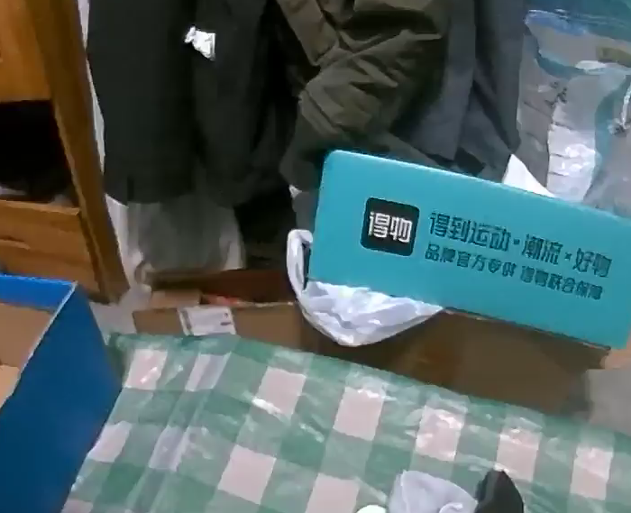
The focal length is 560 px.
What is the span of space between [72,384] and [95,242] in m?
0.64

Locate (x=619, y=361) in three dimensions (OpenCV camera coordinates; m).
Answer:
(0.384, 0.112, 0.615)

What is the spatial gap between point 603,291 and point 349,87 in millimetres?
314

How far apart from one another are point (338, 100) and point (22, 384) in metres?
0.37

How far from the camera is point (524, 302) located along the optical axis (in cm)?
53.1

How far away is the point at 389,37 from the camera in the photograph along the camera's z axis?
0.48 m

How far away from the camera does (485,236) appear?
0.52 m

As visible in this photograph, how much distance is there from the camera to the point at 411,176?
0.52 meters

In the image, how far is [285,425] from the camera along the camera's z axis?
1.239ft

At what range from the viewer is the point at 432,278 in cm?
54.5

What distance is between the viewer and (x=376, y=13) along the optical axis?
469 mm

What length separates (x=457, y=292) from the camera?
0.54 metres

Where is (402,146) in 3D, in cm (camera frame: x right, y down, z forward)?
(9.1, -11.6, 56.9)

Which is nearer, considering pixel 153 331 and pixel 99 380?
pixel 99 380

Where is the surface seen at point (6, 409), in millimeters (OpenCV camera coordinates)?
(-170, 79, 264)

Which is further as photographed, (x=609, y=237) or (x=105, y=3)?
(x=105, y=3)

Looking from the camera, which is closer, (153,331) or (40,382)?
(40,382)

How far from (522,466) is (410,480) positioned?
103 mm

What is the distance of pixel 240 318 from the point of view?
784 mm

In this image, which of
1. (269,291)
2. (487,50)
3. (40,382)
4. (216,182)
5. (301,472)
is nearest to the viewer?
(40,382)

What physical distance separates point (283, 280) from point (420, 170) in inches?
15.32

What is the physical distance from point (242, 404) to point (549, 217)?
334 millimetres

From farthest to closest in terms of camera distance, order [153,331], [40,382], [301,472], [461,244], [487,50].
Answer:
[153,331]
[461,244]
[487,50]
[301,472]
[40,382]
